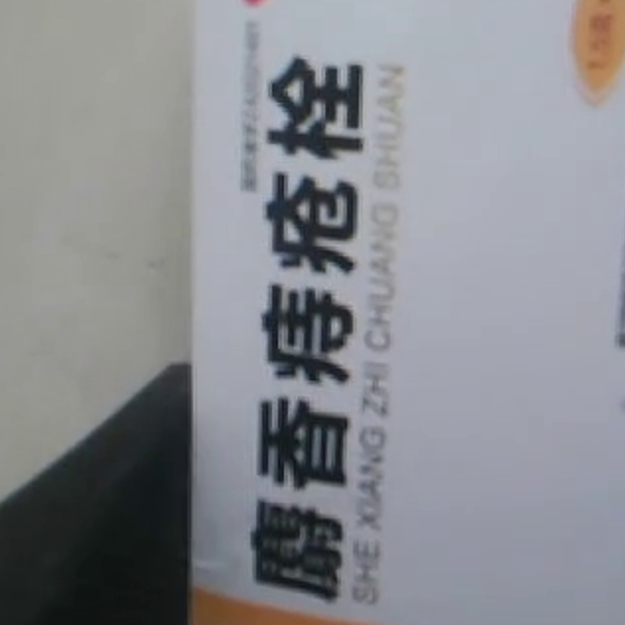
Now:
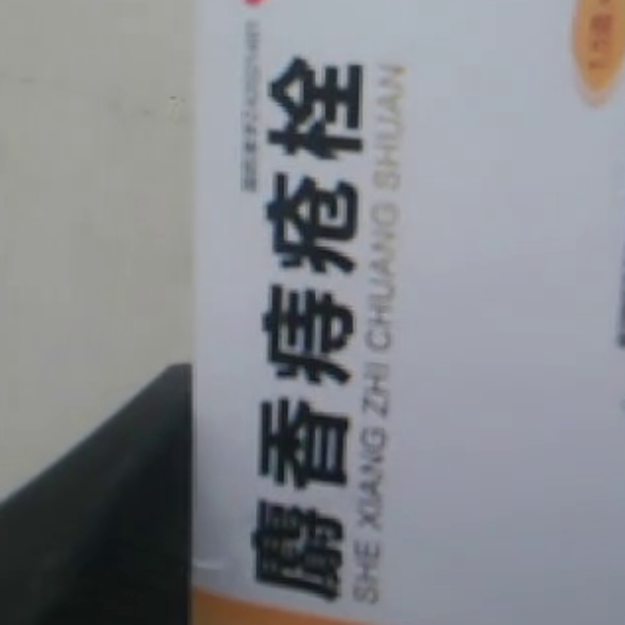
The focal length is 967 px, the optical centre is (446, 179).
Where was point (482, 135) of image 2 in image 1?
moved
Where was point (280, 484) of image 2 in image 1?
moved
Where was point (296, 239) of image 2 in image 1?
moved
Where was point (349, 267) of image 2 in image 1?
moved
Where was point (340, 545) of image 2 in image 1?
moved
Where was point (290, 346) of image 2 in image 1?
moved
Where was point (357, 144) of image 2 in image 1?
moved
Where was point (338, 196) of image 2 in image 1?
moved
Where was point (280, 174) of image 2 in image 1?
moved
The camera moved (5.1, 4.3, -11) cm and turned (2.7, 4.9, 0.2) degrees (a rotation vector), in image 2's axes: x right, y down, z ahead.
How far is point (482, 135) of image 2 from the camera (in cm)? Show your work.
Match in image 1: it moved, so can't triangulate
Depth: about 9.2 cm
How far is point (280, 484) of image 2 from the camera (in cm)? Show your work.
Match in image 1: it moved, so can't triangulate
Depth: about 10.1 cm
